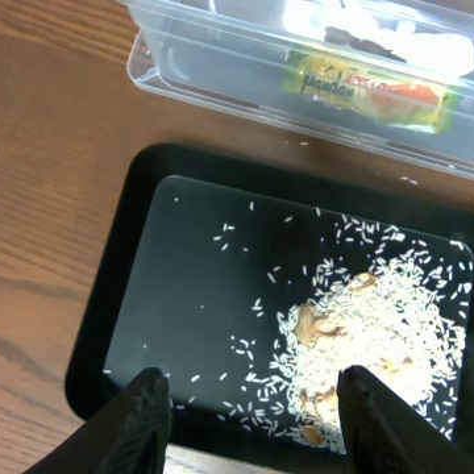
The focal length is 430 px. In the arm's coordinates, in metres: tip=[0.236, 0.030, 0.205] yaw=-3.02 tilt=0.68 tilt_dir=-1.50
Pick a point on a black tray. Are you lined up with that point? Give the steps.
Black tray: at (191, 289)
Going straight down, the gripper lands at: (234, 353)
Error right in the picture ~ -0.032 m
Error up in the picture ~ 0.044 m
Picture right, in the arm's axes = (cos(yaw), sin(yaw)) = (cos(-3.02), sin(-3.02)) = (-0.993, -0.121)
Picture up, in the arm's axes = (-sin(yaw), cos(yaw)) = (0.121, -0.993)
Move = error right * picture right + error up * picture up = -0.032 * (-0.993, -0.121) + 0.044 * (0.121, -0.993) = (0.037, -0.040) m
Goal = tip + move = (0.236, 0.030) + (0.037, -0.040) = (0.273, -0.010) m
Length of the move = sqrt(0.037**2 + (-0.040)**2) = 0.054 m
Lined up (within 0.02 m)? 0.054 >= 0.02, so no
